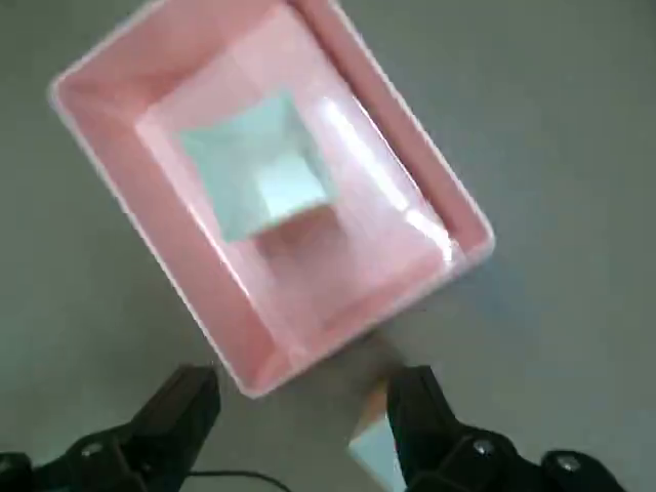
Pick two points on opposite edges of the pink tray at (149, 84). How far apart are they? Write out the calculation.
Real size: about 23.8 cm
Edge pixels: (146, 243), (388, 83)
Apparent size = sqrt((388 - 146)^2 + (243 - 83)^2) = 290 px
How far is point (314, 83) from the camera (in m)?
0.410
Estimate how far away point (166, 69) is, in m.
0.392
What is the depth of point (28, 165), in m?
0.454
